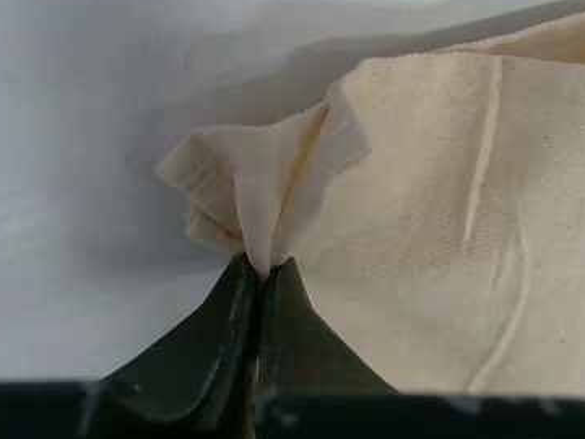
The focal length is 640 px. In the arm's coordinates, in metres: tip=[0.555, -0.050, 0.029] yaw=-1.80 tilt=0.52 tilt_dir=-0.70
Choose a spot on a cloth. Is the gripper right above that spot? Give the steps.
Cloth: pixel (563, 207)
Where the gripper would land: (262, 249)
Gap right in the picture ≈ 0.080 m
Gap up in the picture ≈ 0.005 m
Picture right, in the arm's axes = (cos(yaw), sin(yaw)) = (cos(-1.80), sin(-1.80)) = (-0.227, -0.974)
Picture up, in the arm's axes = (-sin(yaw), cos(yaw)) = (0.974, -0.227)
Move = gap right × picture right + gap up × picture up = 0.080 × (-0.227, -0.974) + 0.005 × (0.974, -0.227) = (-0.013, -0.079) m
Target = tip + move = (0.555, -0.050) + (-0.013, -0.079) = (0.542, -0.129) m
Length of the move = √((-0.013)² + (-0.079)²) = 0.080 m
Lined up (within 0.02 m)? 0.080 ≥ 0.02, so no
